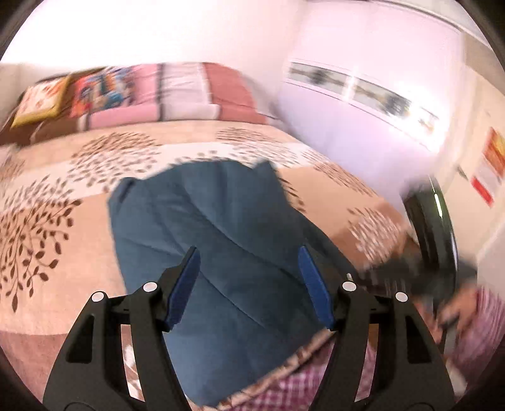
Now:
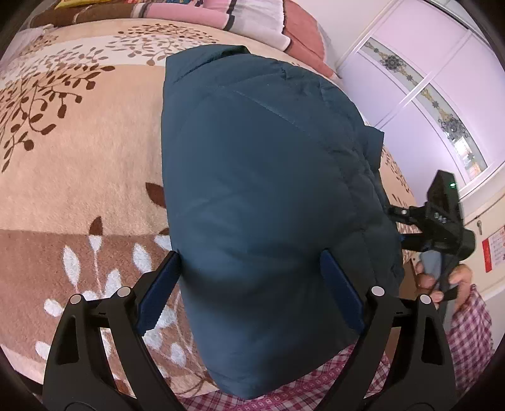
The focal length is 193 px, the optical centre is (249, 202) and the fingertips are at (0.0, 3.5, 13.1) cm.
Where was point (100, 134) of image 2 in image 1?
[91, 264]
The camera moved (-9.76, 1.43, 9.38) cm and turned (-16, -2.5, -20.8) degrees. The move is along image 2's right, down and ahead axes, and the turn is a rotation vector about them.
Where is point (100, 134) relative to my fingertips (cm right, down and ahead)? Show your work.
Same point in image 1: (91, 264)
Lens distortion: too large to triangulate
Depth by eye ~ 16.3 cm
Right of the camera ~ -17.3 cm
Down from the camera ~ -7.8 cm
From the fingertips = (right, down, depth) - fingertips = (-17.3, -7.8, 16.3) - (0.0, 3.5, 13.1) = (-17.3, -11.3, 3.2) cm
Between the fingers? no
